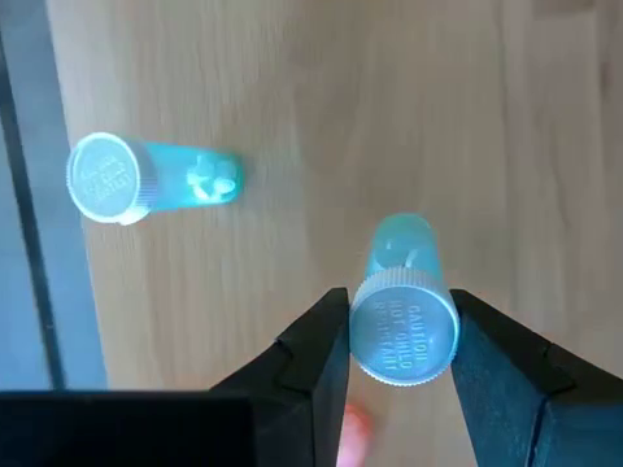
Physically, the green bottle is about 0.061 metres in length.
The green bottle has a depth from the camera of 0.122 metres.
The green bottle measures 0.024 metres across.
